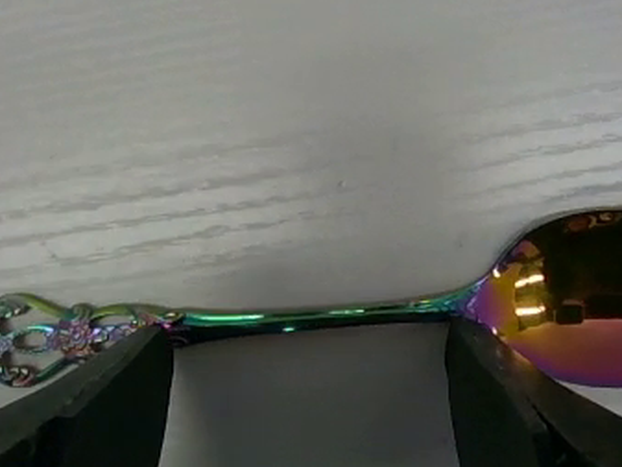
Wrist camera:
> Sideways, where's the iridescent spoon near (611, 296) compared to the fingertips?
Roughly 6.1 cm to the right for the iridescent spoon near (611, 296).
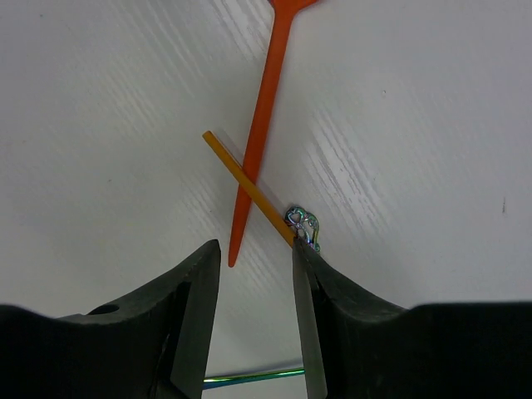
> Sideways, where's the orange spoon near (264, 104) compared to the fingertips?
Roughly 0.4 cm to the right for the orange spoon near (264, 104).
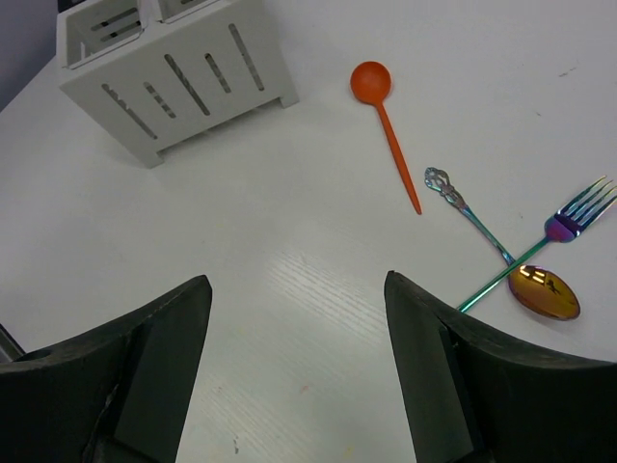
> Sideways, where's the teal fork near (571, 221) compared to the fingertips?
Roughly 21.2 cm to the right for the teal fork near (571, 221).
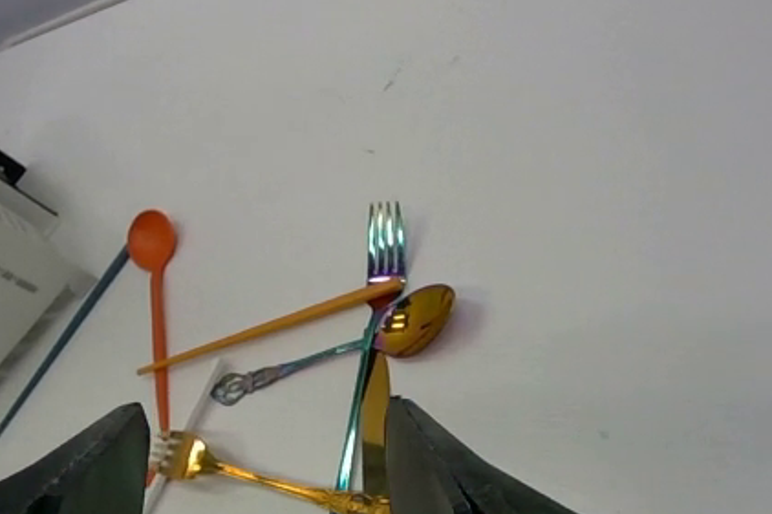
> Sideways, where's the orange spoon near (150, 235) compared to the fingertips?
Roughly 9.2 cm to the left for the orange spoon near (150, 235).
